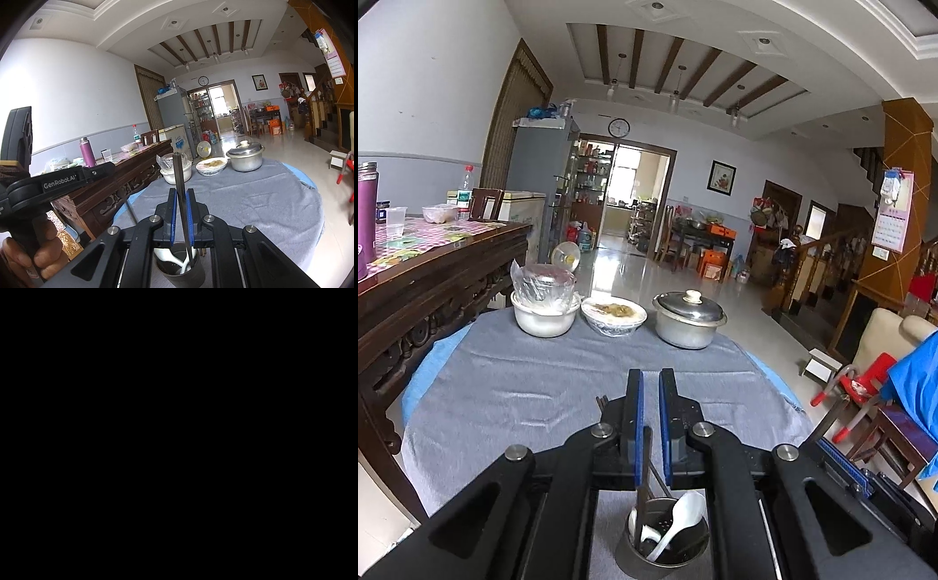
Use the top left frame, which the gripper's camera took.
[INFO] the white spoon at pixel (170, 257) compared to the long flat metal utensil at pixel (180, 177), nearer: The long flat metal utensil
[INFO] the white spoon at pixel (170, 257) to the long flat metal utensil at pixel (180, 177) straight line: 18 cm
[INFO] depth offset pixel (291, 109) relative to pixel (284, 137): 51 cm
[INFO] far object pixel (141, 206) vs pixel (229, 44): Pixel (229, 44)
[INFO] pixel (137, 60) depth value: 252 cm
[INFO] pixel (239, 49) or pixel (88, 233) farther away: Pixel (239, 49)
